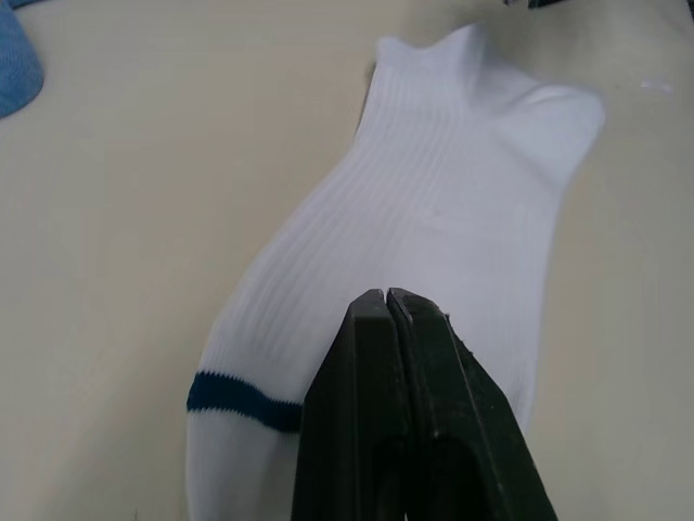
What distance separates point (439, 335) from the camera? 2.8 inches
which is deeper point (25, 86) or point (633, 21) point (633, 21)
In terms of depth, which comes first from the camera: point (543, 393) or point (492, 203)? point (543, 393)
